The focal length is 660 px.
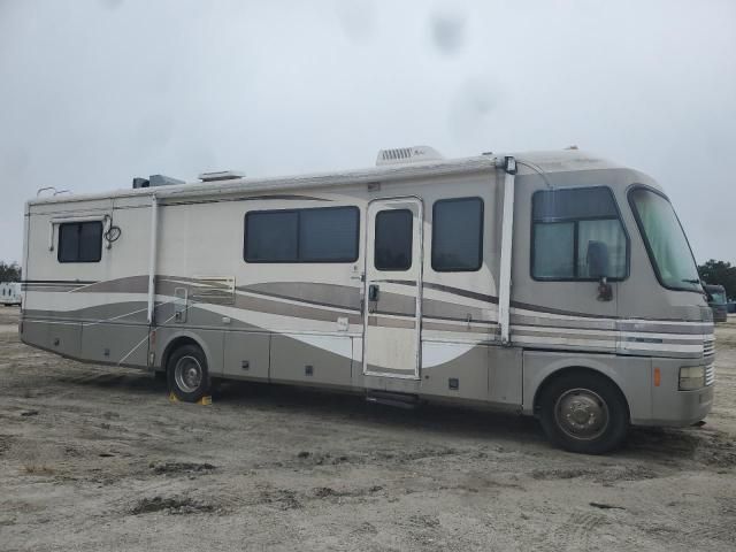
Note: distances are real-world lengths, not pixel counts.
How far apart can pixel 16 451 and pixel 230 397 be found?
3656 mm

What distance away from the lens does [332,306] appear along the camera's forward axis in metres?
8.21

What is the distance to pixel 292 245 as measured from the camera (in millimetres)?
8609

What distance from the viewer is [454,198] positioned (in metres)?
7.52

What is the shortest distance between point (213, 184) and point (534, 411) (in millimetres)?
5331

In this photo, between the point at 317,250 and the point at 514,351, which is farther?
the point at 317,250

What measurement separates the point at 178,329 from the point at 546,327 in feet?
17.4

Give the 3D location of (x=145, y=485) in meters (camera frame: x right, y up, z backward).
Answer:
(-1.87, -1.76, -5.50)

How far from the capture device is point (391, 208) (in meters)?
7.92

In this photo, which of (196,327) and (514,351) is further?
(196,327)

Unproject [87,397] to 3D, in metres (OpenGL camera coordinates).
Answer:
(-4.25, -1.84, -9.95)

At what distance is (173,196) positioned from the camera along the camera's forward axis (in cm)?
967

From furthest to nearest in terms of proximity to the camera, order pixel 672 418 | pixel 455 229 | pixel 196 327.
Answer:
pixel 196 327 → pixel 455 229 → pixel 672 418

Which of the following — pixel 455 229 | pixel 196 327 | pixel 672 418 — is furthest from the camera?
pixel 196 327

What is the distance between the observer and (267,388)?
10594 mm

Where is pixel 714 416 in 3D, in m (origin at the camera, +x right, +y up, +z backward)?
(4.71, -1.91, -8.91)

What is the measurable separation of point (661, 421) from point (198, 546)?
4.53m

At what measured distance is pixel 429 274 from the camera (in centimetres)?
760

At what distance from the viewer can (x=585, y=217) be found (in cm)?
680

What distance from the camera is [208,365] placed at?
924 cm

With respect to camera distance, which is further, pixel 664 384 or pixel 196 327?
pixel 196 327

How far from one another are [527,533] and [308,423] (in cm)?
406

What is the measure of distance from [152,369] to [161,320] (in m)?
0.76
